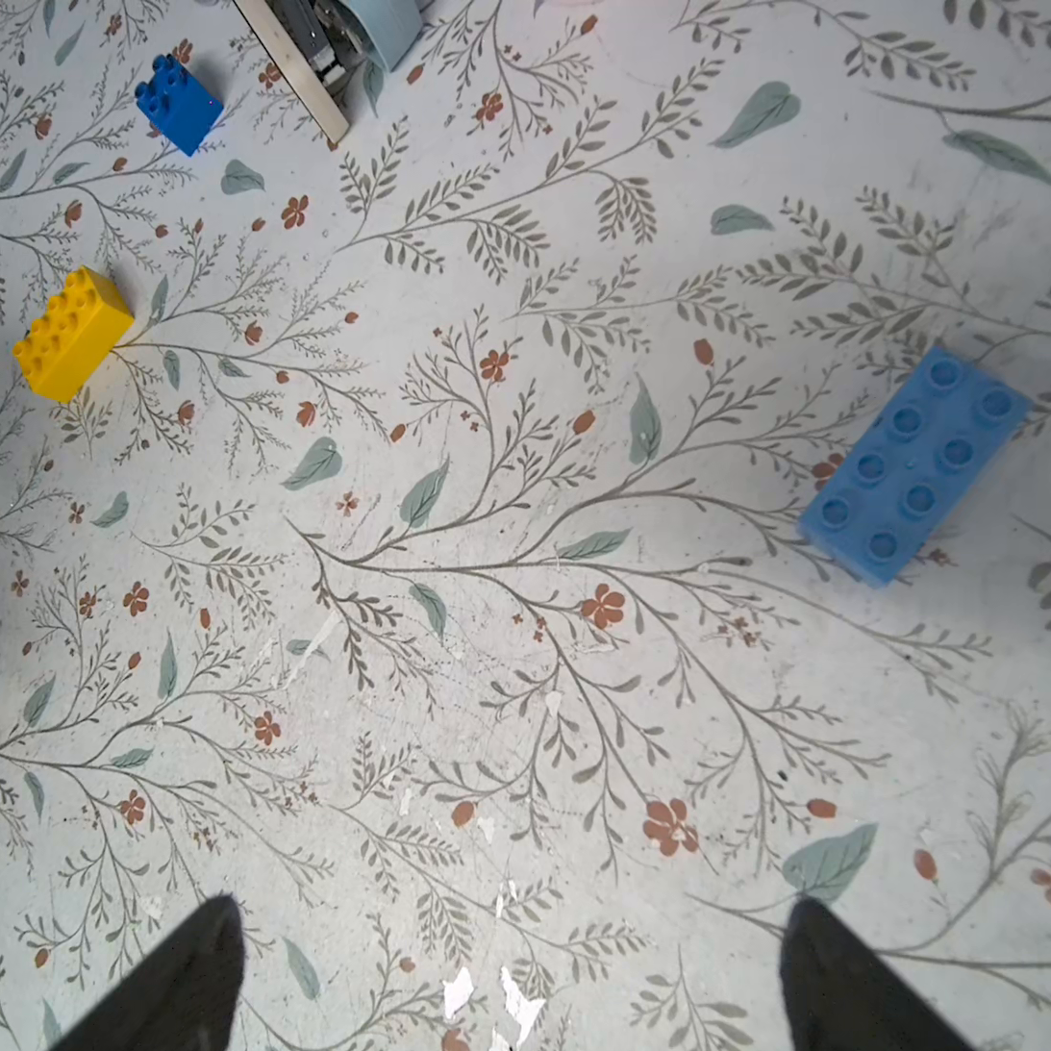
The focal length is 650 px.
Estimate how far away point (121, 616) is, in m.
0.334
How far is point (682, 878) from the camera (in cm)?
22.4
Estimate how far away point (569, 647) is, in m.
0.248
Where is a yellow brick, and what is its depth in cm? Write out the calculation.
Pixel: (87, 318)
Opposite edges: (31, 387), (112, 283)
Apparent size = √((112 − 31)² + (387 − 283)²) = 132 px
Real size ≈ 7.0 cm
Distance = focal length × real size ÷ apparent size = 650 × 7.0 ÷ 132 = 34.5 cm
